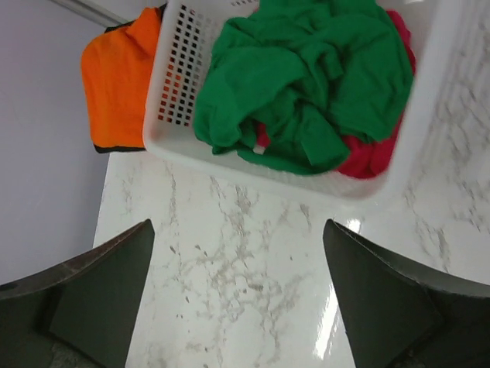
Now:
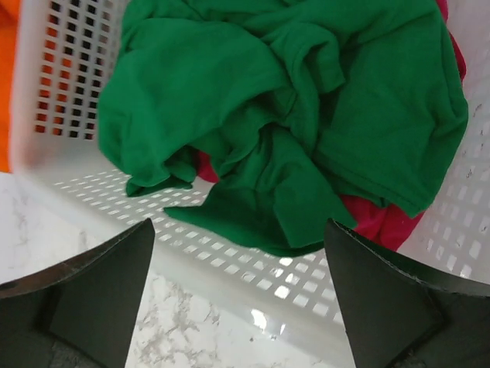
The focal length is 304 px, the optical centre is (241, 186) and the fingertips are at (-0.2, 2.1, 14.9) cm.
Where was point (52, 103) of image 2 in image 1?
[168, 102]
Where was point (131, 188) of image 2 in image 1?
[217, 148]
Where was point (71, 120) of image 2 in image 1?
[177, 113]
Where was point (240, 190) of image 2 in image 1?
[284, 143]
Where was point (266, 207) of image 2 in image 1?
[299, 150]
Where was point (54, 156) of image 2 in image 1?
[166, 134]
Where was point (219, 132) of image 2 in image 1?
[271, 108]
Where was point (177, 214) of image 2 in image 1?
[247, 156]
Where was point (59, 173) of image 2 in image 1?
[170, 144]
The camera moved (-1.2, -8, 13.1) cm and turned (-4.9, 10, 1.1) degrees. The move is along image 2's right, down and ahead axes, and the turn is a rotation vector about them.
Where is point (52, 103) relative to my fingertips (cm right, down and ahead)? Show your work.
In image 1: (168, 102)
Lens distortion: small
Without the rotation = (168, 102) rotated by (4.9, -10, -1.1) degrees = (104, 69)
Disparity in x = 104 - 52 = 52 px
Pixels from centre = 104 - 241 = -137 px
Depth = (focal length × move right - pixels from centre × move ahead) / disparity = (304 × (-1.2) - (-137) × 13.1) / 52 = (-364.8 - (-1794.7)) / 52 = 1429.9 / 52 = 27.5 cm
Right of the camera ≈ -17.4 cm
Down from the camera ≈ -7.7 cm
Offset = (right, down, depth) - fingertips = (-17.4, -7.7, 27.5) - (-0.2, 2.1, 14.9) = (-17.2, -9.8, 12.6) cm
Between the fingers? no
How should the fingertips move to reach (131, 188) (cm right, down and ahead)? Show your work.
In image 1: (217, 148)
Lens distortion: small
Without the rotation = (217, 148) rotated by (4.9, -10, -1.1) degrees = (160, 121)
Disparity in y = 121 - 188 = -67 px
Pixels from centre = 121 - 186 = -65 px
Depth = (focal length × move down - pixels from centre × move ahead) / disparity = (304 × (-8) - (-65) × 13.1) / (-67) = (-2432 - (-851.5)) / (-67) = -1580.5 / (-67) = 23.6 cm
Right of the camera = (x - centre x) × depth / focal length = (131 - 241) × 23.6 / 304 = -8.5 cm
Down from the camera = (y - centre y) × depth / focal length = (188 - 186) × 23.6 / 304 = 0.2 cm
Offset = (right, down, depth) - fingertips = (-8.5, 0.2, 23.6) - (-0.2, 2.1, 14.9) = (-8.3, -1.9, 8.7) cm
Between the fingers? no
